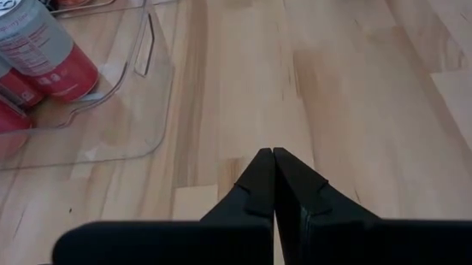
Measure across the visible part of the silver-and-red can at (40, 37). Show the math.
True size ≈ 6.5 cm
Opposite edges: (15, 67), (55, 20)
Apparent size = √((55 − 15)² + (67 − 20)²) = 62 px
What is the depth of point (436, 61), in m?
0.306
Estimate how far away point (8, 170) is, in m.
0.307
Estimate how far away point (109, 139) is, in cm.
31.1
